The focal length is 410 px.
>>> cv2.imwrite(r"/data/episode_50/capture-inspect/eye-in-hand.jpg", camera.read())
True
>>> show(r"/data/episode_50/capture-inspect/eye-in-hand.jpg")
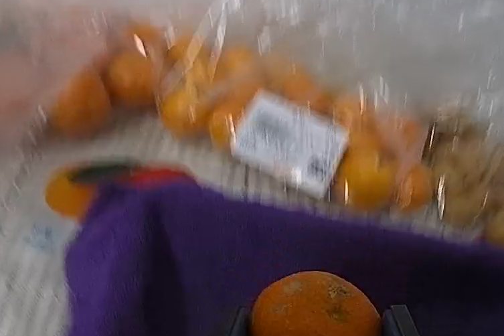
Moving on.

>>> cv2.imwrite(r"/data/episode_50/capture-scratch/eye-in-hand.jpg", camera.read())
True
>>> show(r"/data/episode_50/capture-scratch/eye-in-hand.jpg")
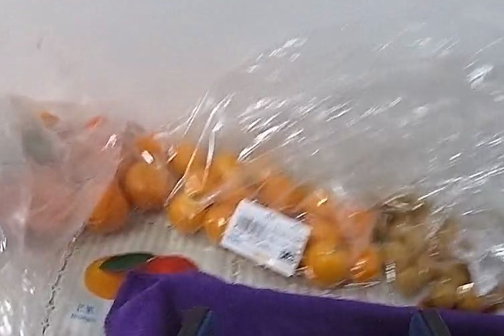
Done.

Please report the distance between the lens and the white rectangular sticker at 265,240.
0.293 m

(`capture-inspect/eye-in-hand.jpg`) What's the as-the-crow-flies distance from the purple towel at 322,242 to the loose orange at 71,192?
0.137 m

